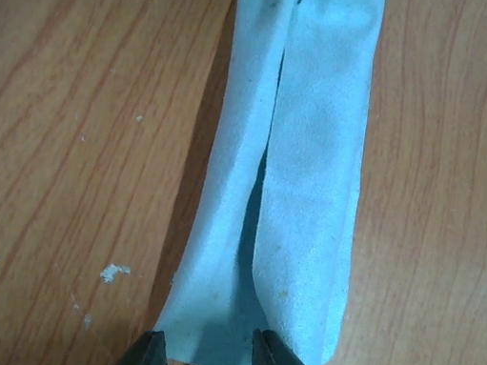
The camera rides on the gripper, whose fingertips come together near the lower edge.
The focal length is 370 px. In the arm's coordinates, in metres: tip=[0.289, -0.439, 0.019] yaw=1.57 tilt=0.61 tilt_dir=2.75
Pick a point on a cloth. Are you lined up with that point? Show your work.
Cloth: at (265, 264)
Where the gripper would land, going straight down: (208, 353)
Error right in the picture ≈ 0.013 m
Error up in the picture ≈ 0.023 m
Picture right, in the arm's axes = (cos(yaw), sin(yaw)) = (cos(1.57), sin(1.57)) = (0.001, 1.000)
Picture up, in the arm's axes = (-sin(yaw), cos(yaw)) = (-1.000, 0.001)
Move = error right * picture right + error up * picture up = 0.013 * (0.001, 1.000) + 0.023 * (-1.000, 0.001) = (-0.023, 0.013) m
New position = tip + move = (0.289, -0.439) + (-0.023, 0.013) = (0.266, -0.426) m
Length of the move = sqrt((-0.023)^2 + 0.013^2) = 0.026 m
Lined up (within 0.02 m)? 0.026 >= 0.02, so no
